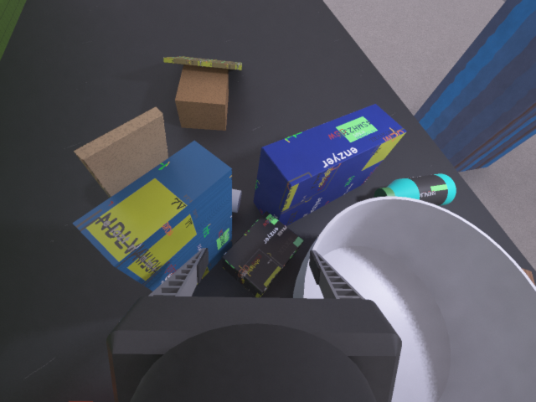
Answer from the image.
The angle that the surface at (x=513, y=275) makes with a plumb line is 0°.
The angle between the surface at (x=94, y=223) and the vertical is 90°.
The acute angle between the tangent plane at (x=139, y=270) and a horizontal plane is 90°.
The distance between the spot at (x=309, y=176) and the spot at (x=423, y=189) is 21 centimeters.
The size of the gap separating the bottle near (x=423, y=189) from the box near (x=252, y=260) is 15 centimeters.
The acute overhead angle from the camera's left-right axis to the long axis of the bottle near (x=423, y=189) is 13°.
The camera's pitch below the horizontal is 59°.
